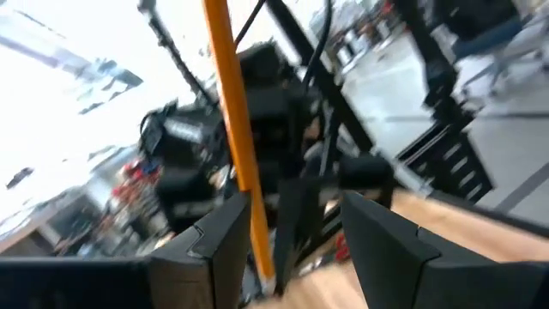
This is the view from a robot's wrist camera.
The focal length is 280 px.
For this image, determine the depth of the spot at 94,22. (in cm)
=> Estimated at 328.6 cm.
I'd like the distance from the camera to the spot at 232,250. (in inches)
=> 3.0 in or so.
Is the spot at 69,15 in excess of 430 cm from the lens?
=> Nope
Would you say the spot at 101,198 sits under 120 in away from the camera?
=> Nope
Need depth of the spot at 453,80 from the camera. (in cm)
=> Looks like 66.1 cm.
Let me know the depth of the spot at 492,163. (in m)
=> About 1.708 m from the camera.
